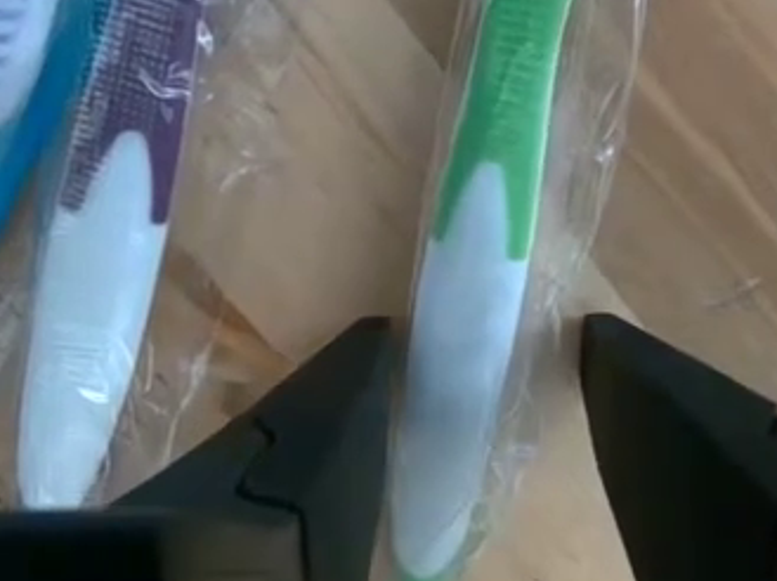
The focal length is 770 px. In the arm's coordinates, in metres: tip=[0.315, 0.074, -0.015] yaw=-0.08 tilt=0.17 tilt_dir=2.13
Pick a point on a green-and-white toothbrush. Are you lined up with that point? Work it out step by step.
Green-and-white toothbrush: pixel (490, 187)
Going straight down, the gripper lands at: (501, 339)
Offset right in the picture ≈ -0.002 m
Offset up in the picture ≈ 0.026 m
Picture right, in the arm's axes = (cos(yaw), sin(yaw)) = (cos(-0.08), sin(-0.08)) = (0.997, -0.080)
Picture up, in the arm's axes = (-sin(yaw), cos(yaw)) = (0.080, 0.997)
Move = offset right × picture right + offset up × picture up = -0.002 × (0.997, -0.080) + 0.026 × (0.080, 0.997) = (0.000, 0.026) m
New position = tip + move = (0.315, 0.074) + (0.000, 0.026) = (0.315, 0.100) m
Length of the move = √(0.000² + 0.026²) = 0.026 m
Lined up (within 0.02 m)? 0.026 ≥ 0.02, so no
